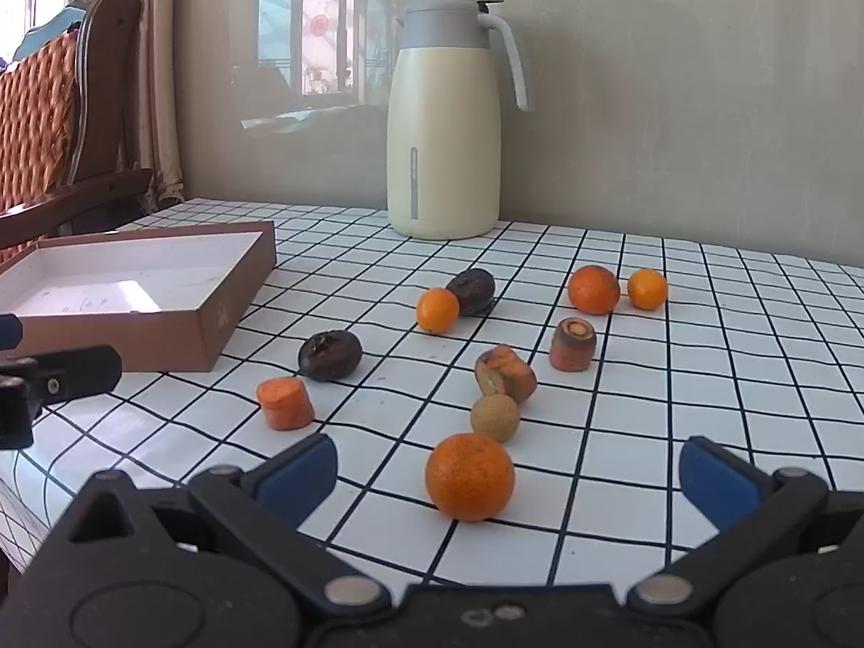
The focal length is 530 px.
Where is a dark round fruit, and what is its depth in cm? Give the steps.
Position in the image: (329, 356)
Opposite edges: (330, 331), (330, 381)
Size in the image = 381 − 331 = 50 px
Actual size ≈ 3.2 cm
Depth = focal length × actual size / size in the image = 530 × 3.2 / 50 = 33.9 cm
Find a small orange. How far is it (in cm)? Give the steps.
Position in the image: (470, 474)
Opposite edges: (424, 477), (514, 477)
Size in the image = 514 − 424 = 90 px
Actual size ≈ 3.9 cm
Depth = focal length × actual size / size in the image = 530 × 3.9 / 90 = 23.0 cm
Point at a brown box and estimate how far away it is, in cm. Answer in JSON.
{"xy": [108, 276], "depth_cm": 45.7}
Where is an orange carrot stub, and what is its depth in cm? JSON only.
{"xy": [285, 403], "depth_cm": 26.6}
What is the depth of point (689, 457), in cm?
12.7
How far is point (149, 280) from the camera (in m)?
0.454
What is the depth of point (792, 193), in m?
0.585
